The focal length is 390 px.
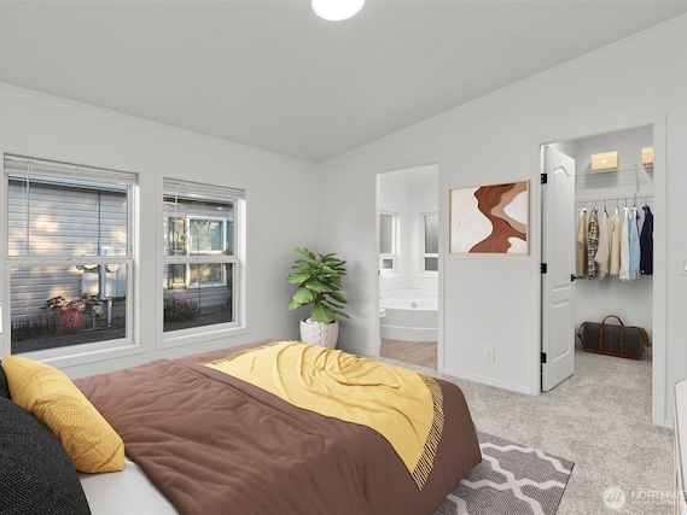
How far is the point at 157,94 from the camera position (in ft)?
9.58

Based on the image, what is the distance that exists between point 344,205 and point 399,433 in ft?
11.1

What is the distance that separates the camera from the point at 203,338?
12.4 ft

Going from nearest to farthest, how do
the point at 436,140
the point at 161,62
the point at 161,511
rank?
the point at 161,511, the point at 161,62, the point at 436,140

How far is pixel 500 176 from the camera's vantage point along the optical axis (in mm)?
3521

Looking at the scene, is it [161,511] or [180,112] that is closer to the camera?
[161,511]

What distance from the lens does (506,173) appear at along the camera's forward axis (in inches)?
137

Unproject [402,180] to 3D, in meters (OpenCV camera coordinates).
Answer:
(1.00, -1.32, 6.67)

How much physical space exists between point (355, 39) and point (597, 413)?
321cm

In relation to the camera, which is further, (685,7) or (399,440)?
(685,7)

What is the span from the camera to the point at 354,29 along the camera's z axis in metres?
2.49

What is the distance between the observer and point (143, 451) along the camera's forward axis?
49.2 inches

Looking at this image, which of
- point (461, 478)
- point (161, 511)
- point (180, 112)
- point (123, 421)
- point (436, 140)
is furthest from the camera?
point (436, 140)

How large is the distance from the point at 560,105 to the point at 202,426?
343 centimetres

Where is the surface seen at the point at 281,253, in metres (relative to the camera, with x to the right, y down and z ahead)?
(-0.73, -0.04, 4.51)

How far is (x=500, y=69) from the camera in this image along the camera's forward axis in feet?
10.3

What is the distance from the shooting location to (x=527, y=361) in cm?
339

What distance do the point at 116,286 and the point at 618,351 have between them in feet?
17.6

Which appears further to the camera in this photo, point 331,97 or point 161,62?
point 331,97

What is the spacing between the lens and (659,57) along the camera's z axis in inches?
109

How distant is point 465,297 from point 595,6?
2351mm

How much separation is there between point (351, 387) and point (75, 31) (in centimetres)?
252

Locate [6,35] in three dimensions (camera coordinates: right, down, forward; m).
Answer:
(-1.92, -1.26, 2.13)
